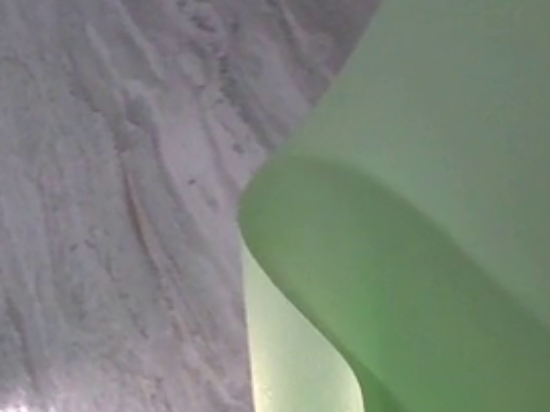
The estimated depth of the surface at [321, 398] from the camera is 132 millimetres.
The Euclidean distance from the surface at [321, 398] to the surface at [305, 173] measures 38 millimetres.
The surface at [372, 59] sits 127 millimetres from the camera.
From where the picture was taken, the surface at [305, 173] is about 137 millimetres away.
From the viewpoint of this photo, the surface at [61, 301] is 193 millimetres away.
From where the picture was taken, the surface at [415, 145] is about 120 millimetres away.
